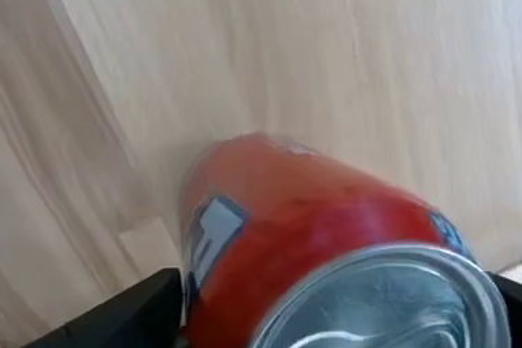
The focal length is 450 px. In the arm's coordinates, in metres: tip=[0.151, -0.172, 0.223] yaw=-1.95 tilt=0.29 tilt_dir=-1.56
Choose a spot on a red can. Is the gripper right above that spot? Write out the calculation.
Red can: pixel (284, 211)
Going straight down, the gripper lands at: (338, 286)
Error right in the image ~ -0.017 m
Error up in the image ~ 0.023 m
Image right, in the arm's axes = (cos(yaw), sin(yaw)) = (cos(-1.95), sin(-1.95)) = (-0.370, -0.929)
Image up, in the arm's axes = (-sin(yaw), cos(yaw)) = (0.929, -0.370)
Move = error right * image right + error up * image up = -0.017 * (-0.370, -0.929) + 0.023 * (0.929, -0.370) = (0.028, 0.007) m
Target = tip + move = (0.151, -0.172) + (0.028, 0.007) = (0.179, -0.165) m
Length of the move = sqrt(0.028**2 + 0.007**2) = 0.029 m
Lined up (within 0.02 m)? 0.029 >= 0.02, so no
